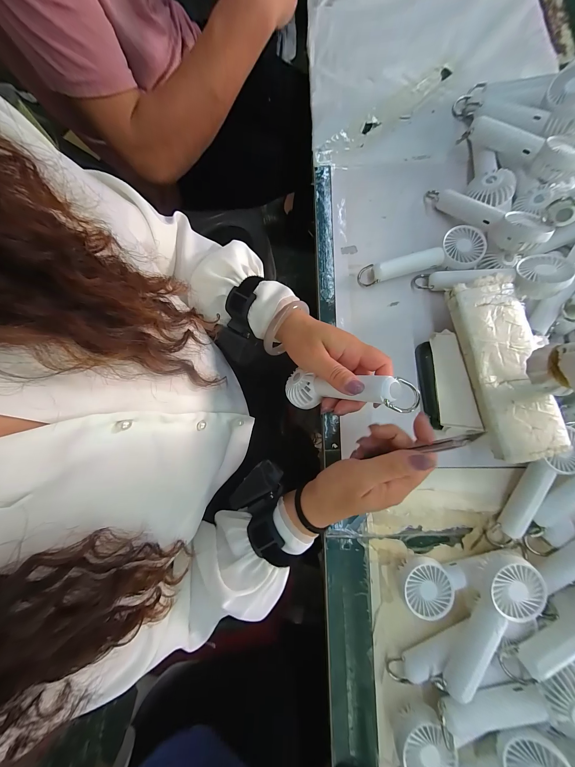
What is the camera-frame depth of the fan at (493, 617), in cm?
25.2
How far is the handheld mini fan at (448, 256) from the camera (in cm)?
34.7
